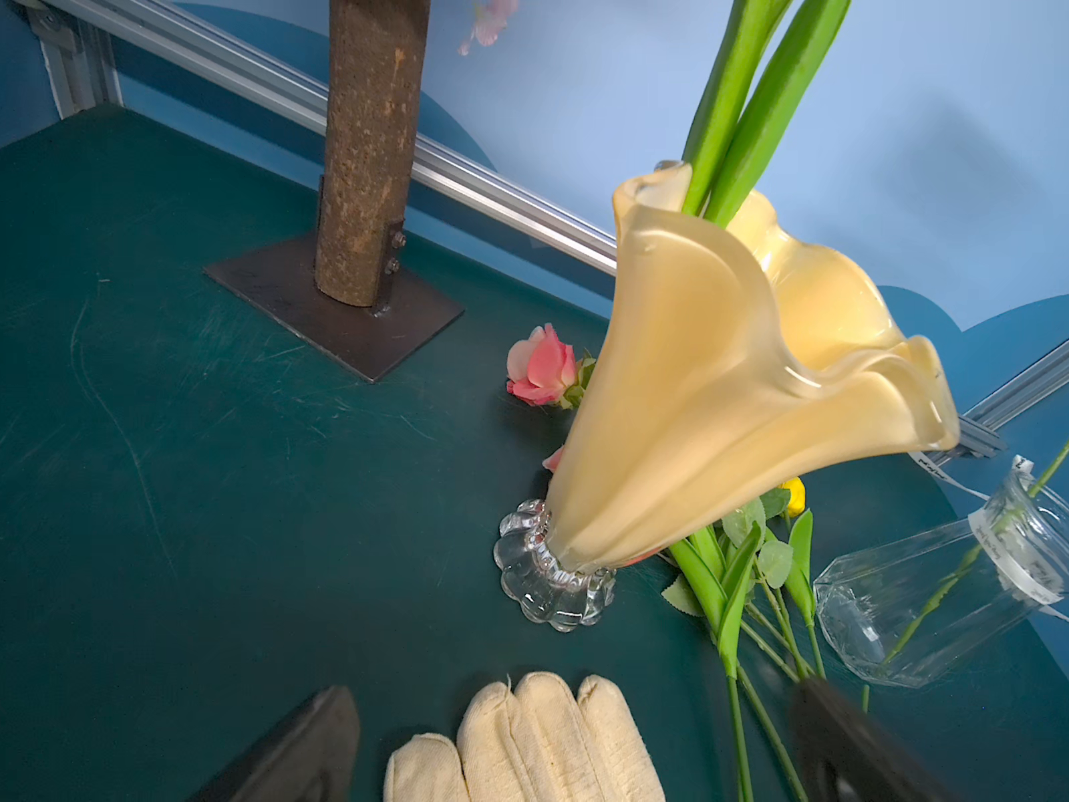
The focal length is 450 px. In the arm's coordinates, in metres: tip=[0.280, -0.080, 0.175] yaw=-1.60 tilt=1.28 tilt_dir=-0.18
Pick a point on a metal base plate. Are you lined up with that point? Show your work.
Metal base plate: at (332, 313)
Spot straight below the gripper: (411, 796)
Offset right in the image ~ -0.128 m
Offset up in the image ~ 0.269 m
Image right, in the arm's axes = (cos(yaw), sin(yaw)) = (cos(-1.60), sin(-1.60)) = (-0.029, -1.000)
Image up, in the arm's axes = (-sin(yaw), cos(yaw)) = (1.000, -0.029)
Move = offset right * image right + offset up * image up = -0.128 * (-0.029, -1.000) + 0.269 * (1.000, -0.029) = (0.273, 0.120) m
Goal = tip + move = (0.280, -0.080) + (0.273, 0.120) = (0.553, 0.040) m
Distance to move = sqrt(0.273**2 + 0.120**2) = 0.298 m
Lined up (within 0.02 m)? 0.298 >= 0.02, so no
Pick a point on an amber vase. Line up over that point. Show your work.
Amber vase: at (705, 387)
Spot straight below the gripper: (411, 796)
Offset right in the image ~ 0.037 m
Offset up in the image ~ 0.082 m
Image right, in the arm's axes = (cos(yaw), sin(yaw)) = (cos(-1.60), sin(-1.60)) = (-0.029, -1.000)
Image up, in the arm's axes = (-sin(yaw), cos(yaw)) = (1.000, -0.029)
Move = offset right * image right + offset up * image up = 0.037 * (-0.029, -1.000) + 0.082 * (1.000, -0.029) = (0.081, -0.039) m
Goal = tip + move = (0.280, -0.080) + (0.081, -0.039) = (0.361, -0.119) m
Distance to move = sqrt(0.081**2 + (-0.039)**2) = 0.090 m
Lined up before moving (within 0.02 m)? 0.090 >= 0.02, so no
